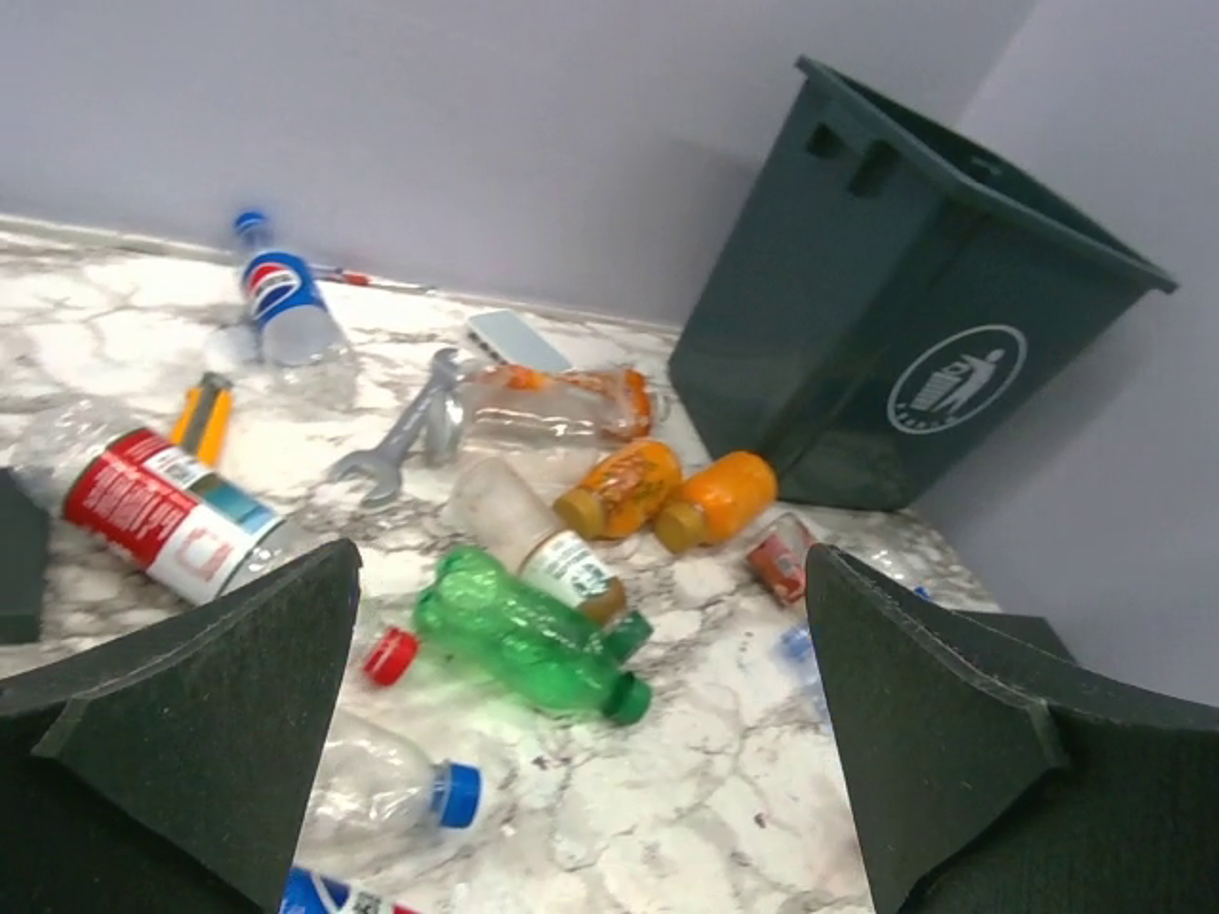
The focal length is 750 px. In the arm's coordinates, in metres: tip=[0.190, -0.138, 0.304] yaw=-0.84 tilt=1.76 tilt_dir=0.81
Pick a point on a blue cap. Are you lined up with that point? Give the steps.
Blue cap: pixel (459, 781)
Going straight down, the gripper lands: below the picture
Error right in the picture ~ 0.036 m
Error up in the picture ~ 0.088 m
Picture right, in the arm's axes = (cos(yaw), sin(yaw)) = (cos(-0.84), sin(-0.84)) = (0.667, -0.745)
Picture up, in the arm's axes = (-sin(yaw), cos(yaw)) = (0.745, 0.667)
Move = error right * picture right + error up * picture up = 0.036 * (0.667, -0.745) + 0.088 * (0.745, 0.667) = (0.090, 0.032) m
Goal = tip + move = (0.190, -0.138) + (0.090, 0.032) = (0.280, -0.106) m
Length of the move = sqrt(0.090**2 + 0.032**2) = 0.096 m
Lined up (within 0.02 m)? 0.096 >= 0.02, so no
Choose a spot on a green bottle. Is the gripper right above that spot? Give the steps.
Green bottle: pixel (480, 614)
Going straight down, the gripper lands: below the picture
Error right in the picture ~ 0.030 m
Error up in the picture ~ 0.184 m
Picture right, in the arm's axes = (cos(yaw), sin(yaw)) = (cos(-0.84), sin(-0.84)) = (0.667, -0.745)
Picture up, in the arm's axes = (-sin(yaw), cos(yaw)) = (0.745, 0.667)
Move = error right * picture right + error up * picture up = 0.030 * (0.667, -0.745) + 0.184 * (0.745, 0.667) = (0.157, 0.100) m
Goal = tip + move = (0.190, -0.138) + (0.157, 0.100) = (0.347, -0.038) m
Length of the move = sqrt(0.157**2 + 0.100**2) = 0.186 m
Lined up (within 0.02 m)? 0.186 >= 0.02, so no
